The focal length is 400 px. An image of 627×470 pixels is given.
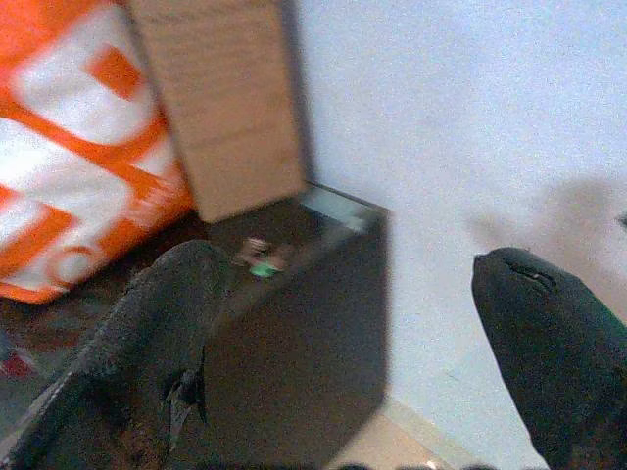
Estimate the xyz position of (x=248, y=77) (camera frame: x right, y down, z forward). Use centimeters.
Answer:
(-9.0, -20.5, 52.3)

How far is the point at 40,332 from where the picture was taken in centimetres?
46.7

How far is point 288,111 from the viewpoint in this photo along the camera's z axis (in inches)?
22.53

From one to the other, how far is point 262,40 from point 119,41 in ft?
0.56

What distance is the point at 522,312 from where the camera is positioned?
0.08 metres

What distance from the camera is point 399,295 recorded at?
70.7 centimetres

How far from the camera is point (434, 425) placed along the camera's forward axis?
84.3 cm

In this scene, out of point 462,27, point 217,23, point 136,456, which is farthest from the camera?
point 217,23

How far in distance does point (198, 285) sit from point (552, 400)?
0.07m

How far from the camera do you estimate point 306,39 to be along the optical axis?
556mm

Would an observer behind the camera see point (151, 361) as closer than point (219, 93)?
Yes

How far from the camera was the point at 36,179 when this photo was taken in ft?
1.43

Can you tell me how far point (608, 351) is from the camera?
0.06 metres

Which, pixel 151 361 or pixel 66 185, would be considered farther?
pixel 66 185

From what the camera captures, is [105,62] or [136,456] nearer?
[136,456]

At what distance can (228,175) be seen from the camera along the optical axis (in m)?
0.57

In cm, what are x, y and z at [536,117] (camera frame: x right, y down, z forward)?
(21.9, -11.7, 39.7)

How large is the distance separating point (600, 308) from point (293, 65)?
0.59m

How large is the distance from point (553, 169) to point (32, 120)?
21.47 inches

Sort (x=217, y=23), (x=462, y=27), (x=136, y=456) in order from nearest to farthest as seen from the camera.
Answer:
1. (x=136, y=456)
2. (x=462, y=27)
3. (x=217, y=23)

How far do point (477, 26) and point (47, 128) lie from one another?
46.2cm

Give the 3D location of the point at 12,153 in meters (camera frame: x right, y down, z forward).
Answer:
(-0.321, -0.085, 0.417)

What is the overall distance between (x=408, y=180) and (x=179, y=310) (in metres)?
0.51
